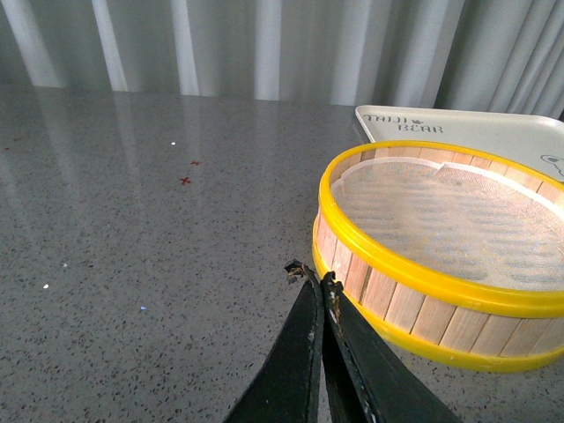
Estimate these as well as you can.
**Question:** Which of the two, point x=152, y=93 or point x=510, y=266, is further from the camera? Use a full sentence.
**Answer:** Of point x=152, y=93 and point x=510, y=266, the camera is farther from point x=152, y=93.

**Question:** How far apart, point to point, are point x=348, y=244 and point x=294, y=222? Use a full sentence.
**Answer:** The distance from point x=348, y=244 to point x=294, y=222 is 11.9 centimetres.

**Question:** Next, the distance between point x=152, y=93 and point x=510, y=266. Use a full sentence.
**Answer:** A string stretched from point x=152, y=93 to point x=510, y=266 would measure 66.4 centimetres.

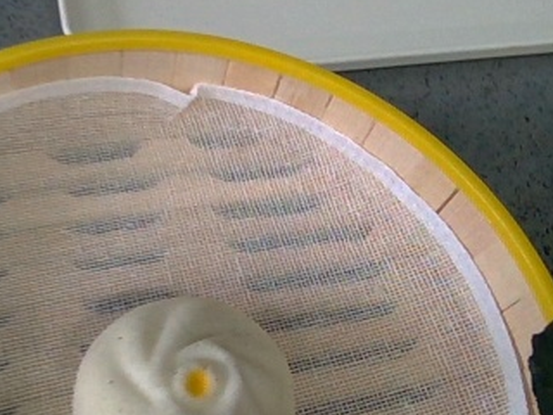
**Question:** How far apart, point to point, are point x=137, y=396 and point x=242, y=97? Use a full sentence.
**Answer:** The distance from point x=137, y=396 to point x=242, y=97 is 11.0 centimetres.

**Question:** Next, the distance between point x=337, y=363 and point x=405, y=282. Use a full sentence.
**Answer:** A string stretched from point x=337, y=363 to point x=405, y=282 would measure 3.5 centimetres.

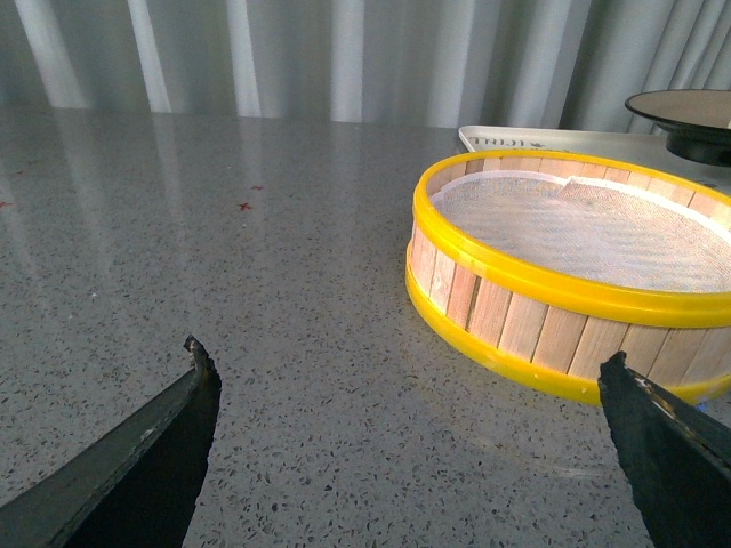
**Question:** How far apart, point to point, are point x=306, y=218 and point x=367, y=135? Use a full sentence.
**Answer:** The distance from point x=306, y=218 to point x=367, y=135 is 30.4 centimetres.

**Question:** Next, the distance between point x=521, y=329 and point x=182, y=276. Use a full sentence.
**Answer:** A string stretched from point x=521, y=329 to point x=182, y=276 would measure 22.3 centimetres.

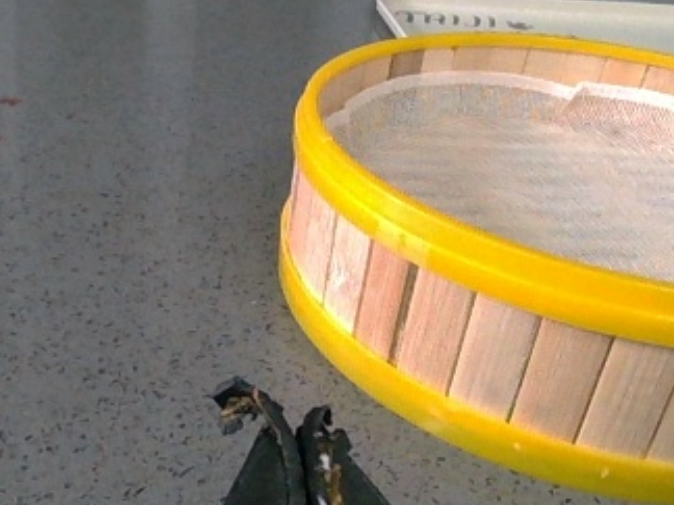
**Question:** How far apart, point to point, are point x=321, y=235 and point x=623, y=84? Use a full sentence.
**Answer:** The distance from point x=321, y=235 to point x=623, y=84 is 20.1 centimetres.

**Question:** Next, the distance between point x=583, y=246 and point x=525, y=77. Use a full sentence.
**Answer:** A string stretched from point x=583, y=246 to point x=525, y=77 would measure 12.4 centimetres.

